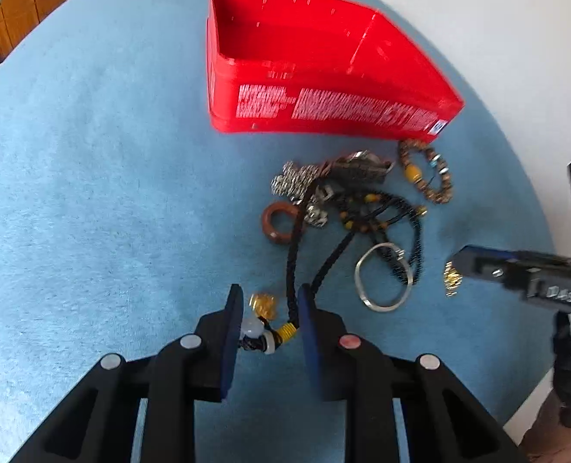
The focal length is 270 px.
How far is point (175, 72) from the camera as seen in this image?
217mm

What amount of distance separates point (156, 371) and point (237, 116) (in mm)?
176

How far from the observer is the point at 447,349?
169mm

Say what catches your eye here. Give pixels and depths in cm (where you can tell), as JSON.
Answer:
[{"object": "silver bangle", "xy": [381, 282]}, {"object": "red box", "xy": [312, 61]}, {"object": "blue cloth", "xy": [74, 203], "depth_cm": 14.3}, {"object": "brown ring", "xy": [279, 223]}]

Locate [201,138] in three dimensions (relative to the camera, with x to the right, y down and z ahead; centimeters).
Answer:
(-6.4, -7.2, 19.1)

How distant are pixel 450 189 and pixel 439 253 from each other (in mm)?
78

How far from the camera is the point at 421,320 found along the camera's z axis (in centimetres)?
17.4

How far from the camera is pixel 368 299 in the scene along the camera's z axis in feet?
0.553

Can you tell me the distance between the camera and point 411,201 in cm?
21.9

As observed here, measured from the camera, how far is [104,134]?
171 mm

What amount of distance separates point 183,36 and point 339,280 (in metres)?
0.327

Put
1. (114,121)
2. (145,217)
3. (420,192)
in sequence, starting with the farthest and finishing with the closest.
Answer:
1. (420,192)
2. (114,121)
3. (145,217)

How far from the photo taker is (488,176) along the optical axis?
0.959 feet

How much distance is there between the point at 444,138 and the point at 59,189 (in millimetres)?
408

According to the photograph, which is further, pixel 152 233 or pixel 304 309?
pixel 152 233

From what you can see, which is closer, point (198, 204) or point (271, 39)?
point (198, 204)

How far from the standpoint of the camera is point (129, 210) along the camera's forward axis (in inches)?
6.03

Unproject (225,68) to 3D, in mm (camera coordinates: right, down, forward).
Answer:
(-37, -104, 144)
